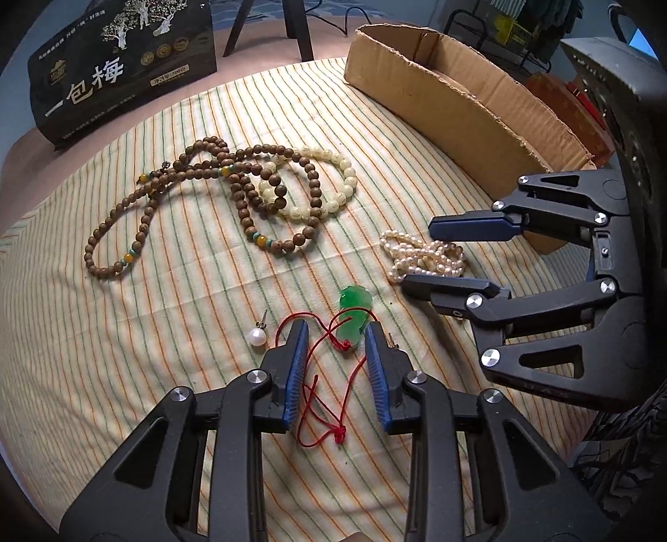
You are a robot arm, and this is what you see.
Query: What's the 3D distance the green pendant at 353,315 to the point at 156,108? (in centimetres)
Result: It's about 26.9 centimeters.
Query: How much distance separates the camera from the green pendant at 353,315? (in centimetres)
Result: The depth is 12.7 centimeters.
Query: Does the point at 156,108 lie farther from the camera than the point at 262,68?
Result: nope
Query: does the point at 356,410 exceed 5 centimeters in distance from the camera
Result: yep
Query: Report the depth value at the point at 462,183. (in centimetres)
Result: It's 17.7 centimeters away.
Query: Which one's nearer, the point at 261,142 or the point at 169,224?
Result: The point at 169,224.
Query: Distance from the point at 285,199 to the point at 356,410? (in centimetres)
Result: The distance is about 12.4 centimeters.
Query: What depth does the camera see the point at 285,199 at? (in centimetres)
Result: 14.9 centimeters, roughly.
